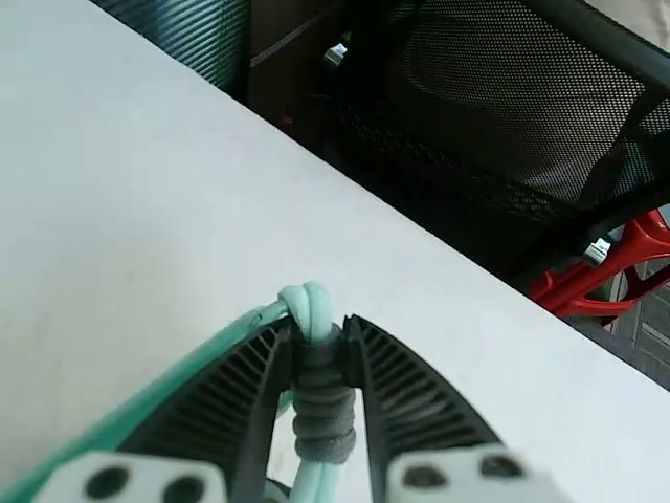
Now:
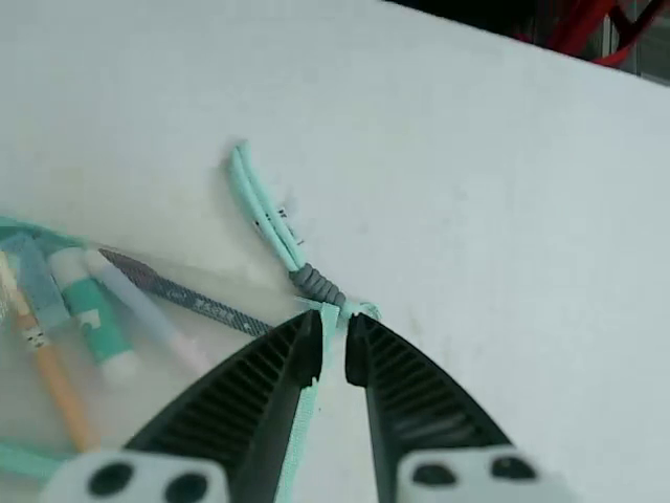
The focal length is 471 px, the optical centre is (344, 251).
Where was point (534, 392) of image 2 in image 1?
out of view
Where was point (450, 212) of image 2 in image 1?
hidden
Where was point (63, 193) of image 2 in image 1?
[127, 338]
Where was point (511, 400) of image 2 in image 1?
out of view
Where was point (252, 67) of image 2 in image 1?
[314, 268]
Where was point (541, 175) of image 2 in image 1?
[532, 425]
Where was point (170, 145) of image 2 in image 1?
[229, 317]
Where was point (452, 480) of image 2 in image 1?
on the gripper
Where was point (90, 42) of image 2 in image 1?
[192, 214]
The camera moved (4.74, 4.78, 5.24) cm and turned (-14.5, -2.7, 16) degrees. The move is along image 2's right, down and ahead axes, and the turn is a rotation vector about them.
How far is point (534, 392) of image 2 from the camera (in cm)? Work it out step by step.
Same point in image 1: out of view, so can't triangulate
Depth by eye ≈ 29.9 cm
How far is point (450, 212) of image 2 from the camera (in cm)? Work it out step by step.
Same point in image 1: hidden, so can't triangulate
Depth by eye ≈ 32.3 cm
